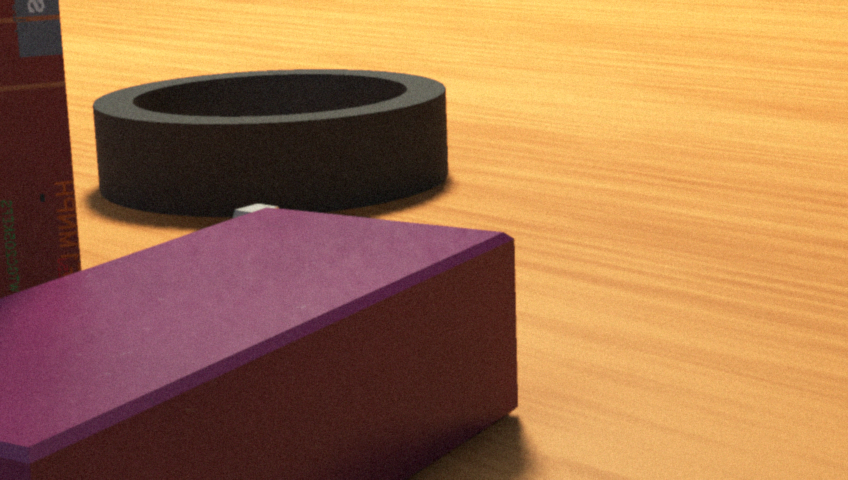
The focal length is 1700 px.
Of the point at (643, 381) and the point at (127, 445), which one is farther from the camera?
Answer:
the point at (643, 381)
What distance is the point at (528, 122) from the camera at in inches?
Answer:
21.7 in
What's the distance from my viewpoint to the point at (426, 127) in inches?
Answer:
17.7 in
